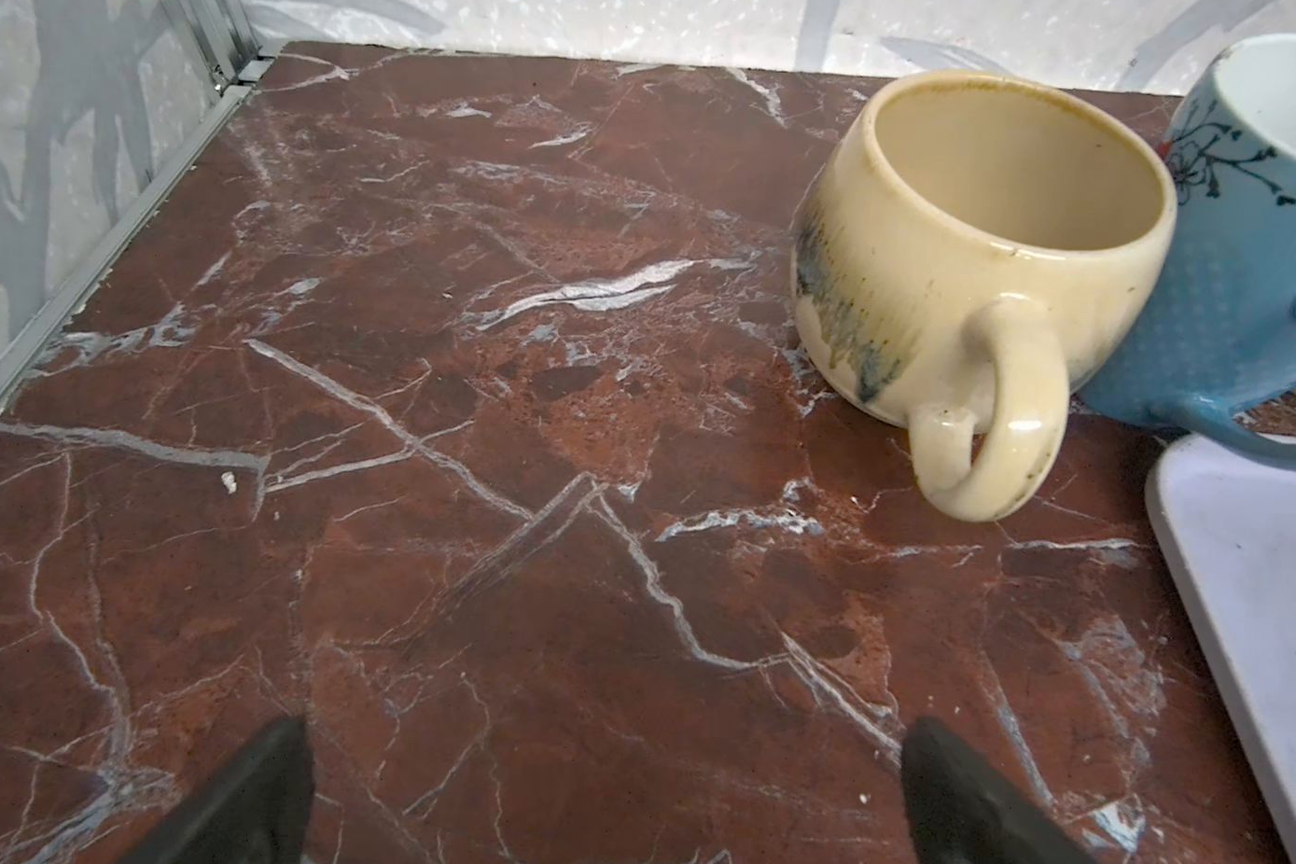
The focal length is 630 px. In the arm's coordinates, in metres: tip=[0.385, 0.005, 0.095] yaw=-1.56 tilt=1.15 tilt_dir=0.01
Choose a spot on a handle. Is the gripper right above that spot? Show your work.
Handle: pixel (981, 492)
Going straight down, the gripper lands at: (606, 841)
Gap right in the image ≈ 0.093 m
Gap up in the image ≈ 0.061 m
Image right, in the arm's axes = (cos(yaw), sin(yaw)) = (cos(-1.56), sin(-1.56)) = (0.011, -1.000)
Image up, in the arm's axes = (-sin(yaw), cos(yaw)) = (1.000, 0.011)
Move = gap right · image right + gap up · image up = 0.093 · (0.011, -1.000) + 0.061 · (1.000, 0.011) = (0.062, -0.092) m
New position = tip + move = (0.385, 0.005) + (0.062, -0.092) = (0.447, -0.087) m
Length of the move = √(0.062² + (-0.092)²) = 0.111 m
Lined up (within 0.02 m)? 0.111 ≥ 0.02, so no
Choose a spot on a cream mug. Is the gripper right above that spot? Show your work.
Cream mug: pixel (962, 290)
Going straight down, the gripper lands at: (606, 841)
Gap right in the image ≈ 0.094 m
Gap up in the image ≈ 0.104 m
Image right, in the arm's axes = (cos(yaw), sin(yaw)) = (cos(-1.56), sin(-1.56)) = (0.011, -1.000)
Image up, in the arm's axes = (-sin(yaw), cos(yaw)) = (1.000, 0.011)
Move = gap right · image right + gap up · image up = 0.094 · (0.011, -1.000) + 0.104 · (1.000, 0.011) = (0.105, -0.093) m
New position = tip + move = (0.385, 0.005) + (0.105, -0.093) = (0.490, -0.088) m
Length of the move = √(0.105² + (-0.093)²) = 0.140 m
Lined up (within 0.02 m)? 0.140 ≥ 0.02, so no
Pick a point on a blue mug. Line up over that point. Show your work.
Blue mug: pixel (1247, 325)
Going straight down, the gripper lands at: (606, 841)
Gap right in the image ≈ 0.185 m
Gap up in the image ≈ 0.107 m
Image right, in the arm's axes = (cos(yaw), sin(yaw)) = (cos(-1.56), sin(-1.56)) = (0.011, -1.000)
Image up, in the arm's axes = (-sin(yaw), cos(yaw)) = (1.000, 0.011)
Move = gap right · image right + gap up · image up = 0.185 · (0.011, -1.000) + 0.107 · (1.000, 0.011) = (0.109, -0.184) m
New position = tip + move = (0.385, 0.005) + (0.109, -0.184) = (0.494, -0.179) m
Length of the move = √(0.109² + (-0.184)²) = 0.214 m
Lined up before moving (within 0.02 m)? 0.214 ≥ 0.02, so no
